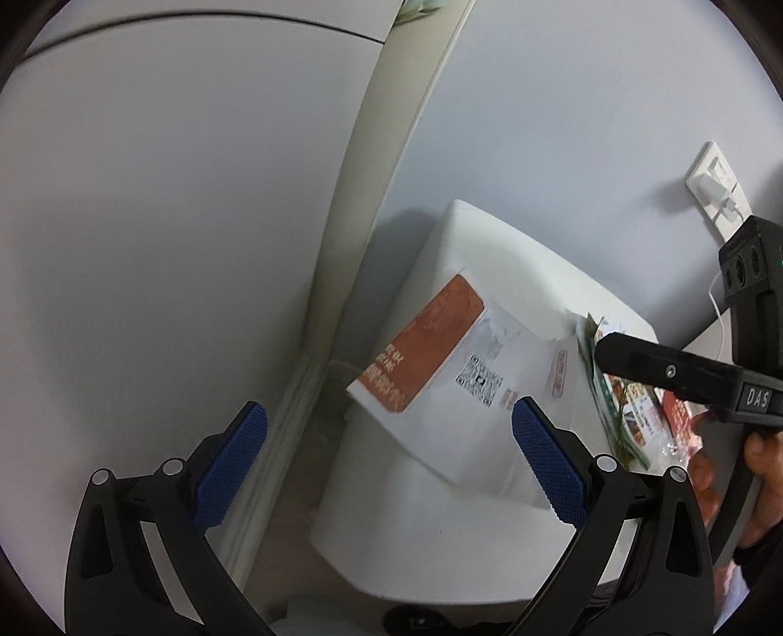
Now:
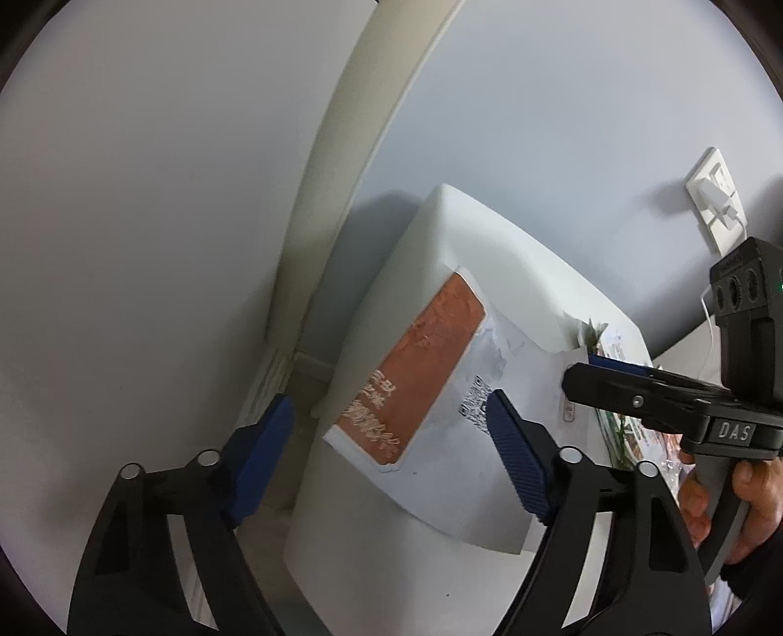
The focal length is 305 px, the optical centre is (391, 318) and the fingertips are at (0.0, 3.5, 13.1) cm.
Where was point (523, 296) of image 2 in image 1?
[523, 293]
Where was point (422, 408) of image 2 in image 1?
[425, 375]
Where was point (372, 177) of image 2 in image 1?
[394, 195]
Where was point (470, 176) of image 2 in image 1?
[480, 190]
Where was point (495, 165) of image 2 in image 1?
[502, 179]
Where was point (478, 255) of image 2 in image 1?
[483, 259]
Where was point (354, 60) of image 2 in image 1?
[371, 92]
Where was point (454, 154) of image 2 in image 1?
[465, 171]
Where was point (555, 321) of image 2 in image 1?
[555, 315]
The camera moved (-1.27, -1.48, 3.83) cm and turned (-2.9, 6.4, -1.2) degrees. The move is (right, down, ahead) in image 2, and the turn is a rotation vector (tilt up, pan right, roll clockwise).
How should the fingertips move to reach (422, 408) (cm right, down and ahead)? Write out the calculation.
In image 1: (425, 375)
Lens distortion: small
Without the rotation = (425, 375) rotated by (2.9, -6.4, 1.2) degrees = (390, 359)
Disparity in y = 359 − 408 = -49 px
Pixels from centre = 359 − 318 = 41 px
Depth = (focal length × move down − pixels from centre × move ahead) / disparity = (305 × (-1.48) − 41 × 3.83) / (-49) = (-451.4 − 157.03) / (-49) = -608.43 / (-49) = 12.4 cm
Right of the camera = (x − centre x) × depth / focal length = (422 − 391) × 12.4 / 305 = 1.3 cm
Down from the camera = (y − centre y) × depth / focal length = (408 − 318) × 12.4 / 305 = 3.7 cm
From the fingertips = (right, down, depth) − fingertips = (1.3, 3.7, 12.4) − (0.0, 3.5, 13.1) = (1.3, 0.2, -0.7) cm
Between the fingers? yes
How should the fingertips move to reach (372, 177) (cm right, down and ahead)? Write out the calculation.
In image 1: (394, 195)
Lens distortion: too large to triangulate
Depth ≈ 30.8 cm
Right of the camera ≈ -2.0 cm
Down from the camera ≈ -15.5 cm
From the fingertips = (right, down, depth) − fingertips = (-2.0, -15.5, 30.8) − (0.0, 3.5, 13.1) = (-2.0, -19.0, 17.7) cm
Between the fingers? no
